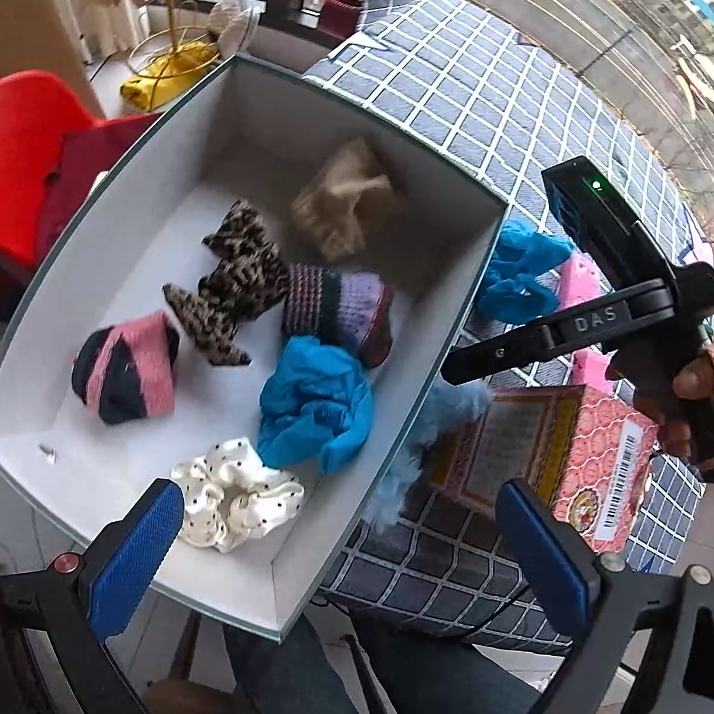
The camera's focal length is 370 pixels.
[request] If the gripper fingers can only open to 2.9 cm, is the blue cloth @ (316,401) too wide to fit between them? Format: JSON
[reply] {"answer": true}
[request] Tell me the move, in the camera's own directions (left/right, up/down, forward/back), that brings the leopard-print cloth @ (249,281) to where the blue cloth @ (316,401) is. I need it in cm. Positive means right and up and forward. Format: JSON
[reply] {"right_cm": 4, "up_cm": -7, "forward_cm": 0}
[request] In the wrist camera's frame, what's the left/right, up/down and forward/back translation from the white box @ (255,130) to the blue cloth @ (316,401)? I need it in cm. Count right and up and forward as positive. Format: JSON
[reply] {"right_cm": 5, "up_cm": -20, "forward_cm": -3}
